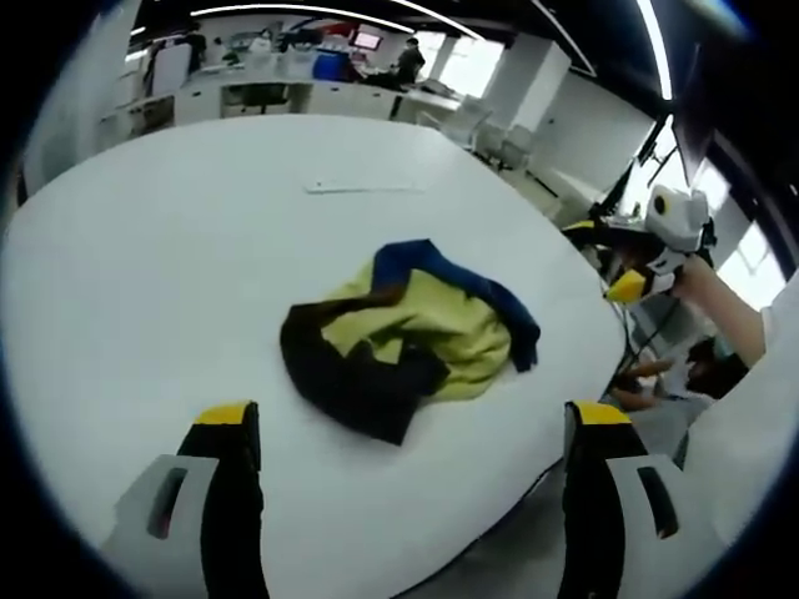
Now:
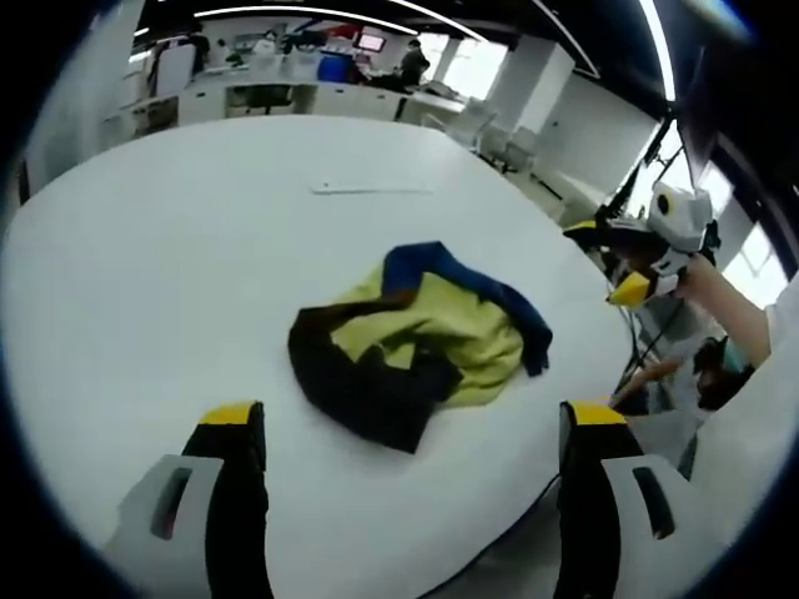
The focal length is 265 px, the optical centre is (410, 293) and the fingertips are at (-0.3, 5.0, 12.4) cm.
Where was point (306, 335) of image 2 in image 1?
[297, 331]
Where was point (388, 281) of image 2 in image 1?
[378, 278]
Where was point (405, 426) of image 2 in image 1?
[392, 420]
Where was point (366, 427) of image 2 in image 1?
[355, 419]
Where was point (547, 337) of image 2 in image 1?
[535, 333]
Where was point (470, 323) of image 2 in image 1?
[456, 319]
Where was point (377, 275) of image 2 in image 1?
[367, 272]
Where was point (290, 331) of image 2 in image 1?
[282, 327]
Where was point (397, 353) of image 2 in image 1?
[385, 348]
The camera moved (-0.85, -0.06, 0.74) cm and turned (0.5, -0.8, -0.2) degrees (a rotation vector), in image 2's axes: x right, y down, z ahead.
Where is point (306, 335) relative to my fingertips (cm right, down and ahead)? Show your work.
Same point in image 1: (297, 331)
Lens distortion: small
Without the rotation = (297, 331) rotated by (-0.5, 0.8, 0.2) degrees = (301, 333)
Disparity in x = 301 - 306 = -5 px, too small to triangulate
Estimated depth ≈ 24.1 cm
Right of the camera ≈ -10.1 cm
Down from the camera ≈ 4.1 cm
Offset = (right, down, depth) - fingertips = (-10.1, 4.1, 24.1) - (-0.3, 5.0, 12.4) = (-9.8, -0.9, 11.7) cm
Would the fingertips close on that exact spot? no
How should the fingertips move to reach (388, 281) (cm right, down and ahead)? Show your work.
Same point in image 1: (378, 278)
Lens distortion: small
Without the rotation = (378, 278) rotated by (-0.5, 0.8, 0.2) degrees = (382, 280)
Disparity in x = 382 - 388 = -6 px, too small to triangulate
Estimated depth ≈ 31.7 cm
Right of the camera = (x - centre x) · depth / focal length = (388 - 410) · 31.7 / 265 = -2.6 cm
Down from the camera = (y - centre y) · depth / focal length = (281 - 293) · 31.7 / 265 = -1.4 cm
Offset = (right, down, depth) - fingertips = (-2.6, -1.4, 31.7) - (-0.3, 5.0, 12.4) = (-2.3, -6.4, 19.3) cm
Would the fingertips close on that exact spot? no
